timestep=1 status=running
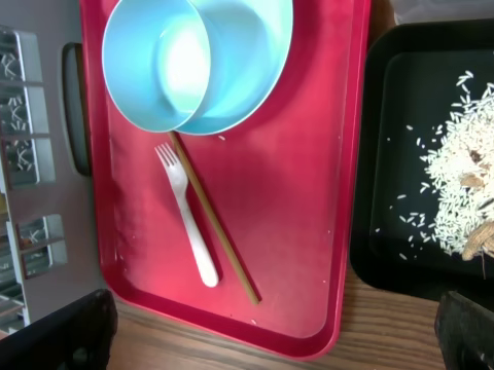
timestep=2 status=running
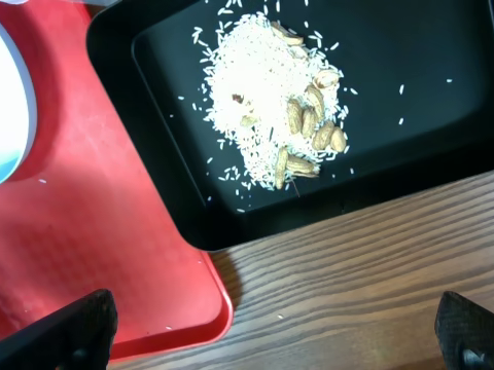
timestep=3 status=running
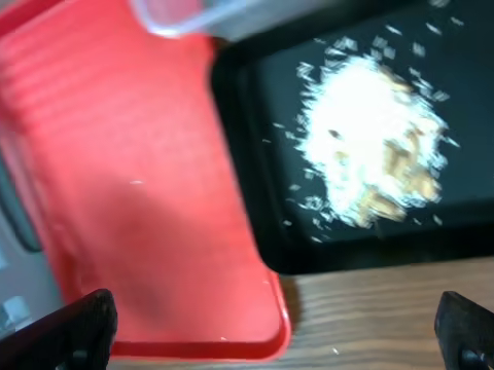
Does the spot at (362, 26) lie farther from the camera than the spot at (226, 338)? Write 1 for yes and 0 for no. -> 0
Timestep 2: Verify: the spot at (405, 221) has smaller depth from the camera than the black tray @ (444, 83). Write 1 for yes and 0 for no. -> 0
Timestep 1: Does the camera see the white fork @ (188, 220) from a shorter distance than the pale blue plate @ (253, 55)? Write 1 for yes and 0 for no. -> 0
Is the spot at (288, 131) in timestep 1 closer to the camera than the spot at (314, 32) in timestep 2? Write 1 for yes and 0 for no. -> 0
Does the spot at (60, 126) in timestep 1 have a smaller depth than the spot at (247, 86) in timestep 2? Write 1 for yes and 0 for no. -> 0
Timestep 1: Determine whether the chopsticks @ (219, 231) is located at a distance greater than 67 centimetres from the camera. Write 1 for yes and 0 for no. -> 0
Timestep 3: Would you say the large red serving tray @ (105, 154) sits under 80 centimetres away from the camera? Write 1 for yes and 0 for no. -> 1
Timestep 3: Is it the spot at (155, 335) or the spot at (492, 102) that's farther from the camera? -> The spot at (155, 335).
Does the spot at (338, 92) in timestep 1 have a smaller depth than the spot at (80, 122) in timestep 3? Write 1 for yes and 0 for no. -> 1
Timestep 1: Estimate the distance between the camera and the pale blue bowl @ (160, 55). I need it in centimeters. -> 34.2 centimetres.
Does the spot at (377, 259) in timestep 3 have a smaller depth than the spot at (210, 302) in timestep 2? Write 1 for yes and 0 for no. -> 1
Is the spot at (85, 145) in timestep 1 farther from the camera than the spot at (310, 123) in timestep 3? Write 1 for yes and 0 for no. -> 1
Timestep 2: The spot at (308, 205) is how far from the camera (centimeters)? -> 26.8 centimetres.
